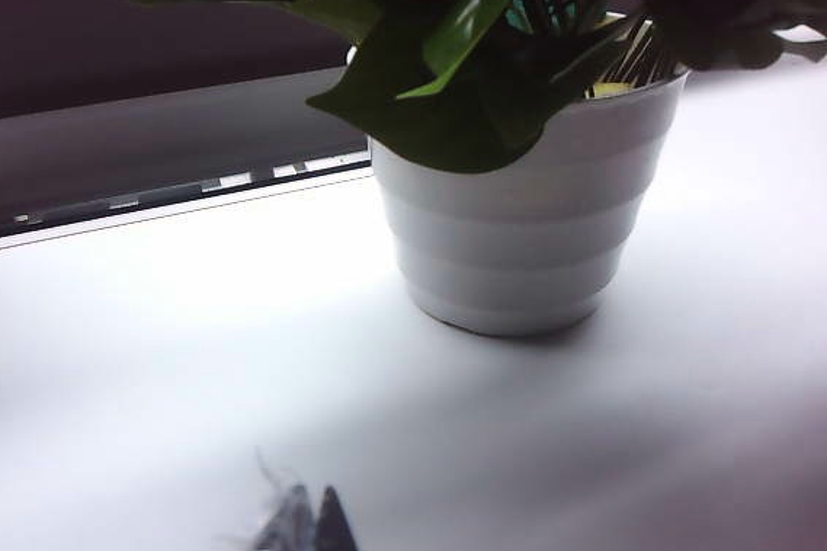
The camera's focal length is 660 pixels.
- claw alignment to the potted plant (inches; count right and down as positive): [1.8, -1.0]
- gripper lateral delta to the pot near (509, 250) (inches; count right as positive): 2.7
- the potted plant camera depth (inches): 7.1
